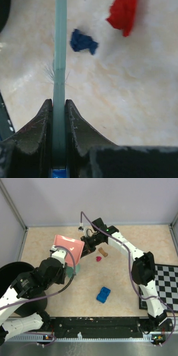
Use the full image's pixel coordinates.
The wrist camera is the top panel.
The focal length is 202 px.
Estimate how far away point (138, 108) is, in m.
0.283
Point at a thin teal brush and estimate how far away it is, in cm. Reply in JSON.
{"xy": [59, 46], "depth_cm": 15.7}
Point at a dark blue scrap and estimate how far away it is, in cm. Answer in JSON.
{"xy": [84, 41], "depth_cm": 31.6}
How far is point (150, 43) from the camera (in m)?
0.264
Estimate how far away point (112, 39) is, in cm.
29.8
